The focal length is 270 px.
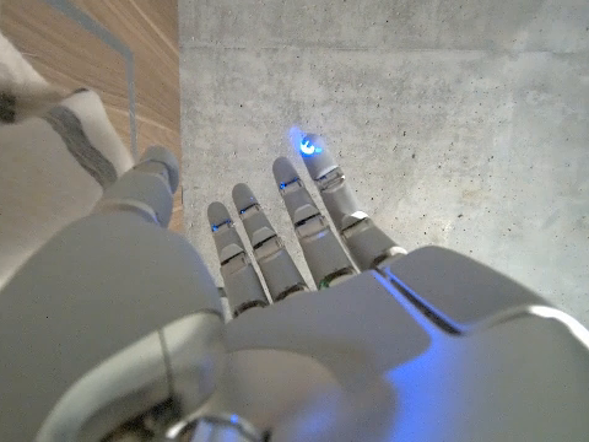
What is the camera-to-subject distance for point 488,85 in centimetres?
70.0

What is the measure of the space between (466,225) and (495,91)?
11.78 inches

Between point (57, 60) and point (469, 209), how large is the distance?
858mm

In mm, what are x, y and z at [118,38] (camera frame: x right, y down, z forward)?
(-274, -259, 406)

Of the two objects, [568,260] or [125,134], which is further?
[568,260]

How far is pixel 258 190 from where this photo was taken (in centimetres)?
71.0

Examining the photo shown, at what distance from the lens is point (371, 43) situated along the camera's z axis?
26.41 inches

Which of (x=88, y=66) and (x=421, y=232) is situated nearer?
(x=88, y=66)

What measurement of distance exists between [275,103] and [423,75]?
35.8 centimetres

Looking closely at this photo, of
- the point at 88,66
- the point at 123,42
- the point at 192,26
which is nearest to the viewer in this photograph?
the point at 88,66

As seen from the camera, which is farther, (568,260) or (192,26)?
(568,260)

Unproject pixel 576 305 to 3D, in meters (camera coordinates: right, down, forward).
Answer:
(0.751, 0.209, 0.801)

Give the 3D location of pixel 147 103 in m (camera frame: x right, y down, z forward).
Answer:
(-0.279, -0.204, 0.500)

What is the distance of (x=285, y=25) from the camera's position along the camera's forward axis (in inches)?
25.74

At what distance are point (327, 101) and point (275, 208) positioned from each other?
27.3 centimetres

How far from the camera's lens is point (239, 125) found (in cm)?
68.2

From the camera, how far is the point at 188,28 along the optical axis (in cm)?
64.2

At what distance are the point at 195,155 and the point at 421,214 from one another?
0.600 meters

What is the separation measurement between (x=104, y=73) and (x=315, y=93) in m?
0.453

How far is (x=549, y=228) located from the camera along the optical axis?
764 millimetres

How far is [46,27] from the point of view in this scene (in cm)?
27.6

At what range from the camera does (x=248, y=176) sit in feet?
2.305

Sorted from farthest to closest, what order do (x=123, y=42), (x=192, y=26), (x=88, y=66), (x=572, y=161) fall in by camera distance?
(x=572, y=161) > (x=192, y=26) > (x=123, y=42) > (x=88, y=66)
